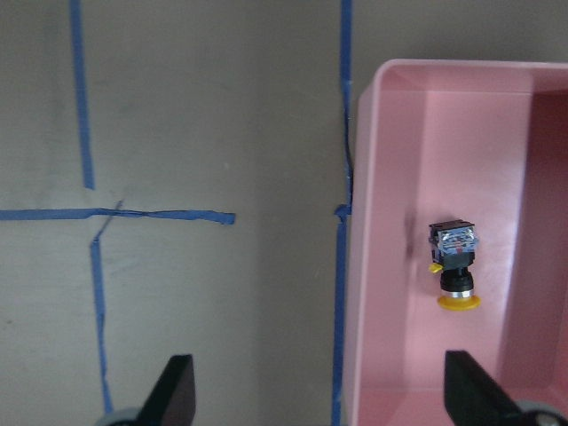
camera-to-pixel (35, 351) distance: 41.4 centimetres
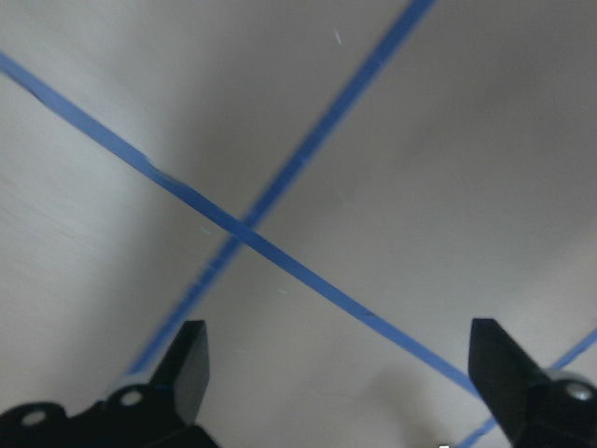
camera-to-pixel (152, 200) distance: 27.0 centimetres
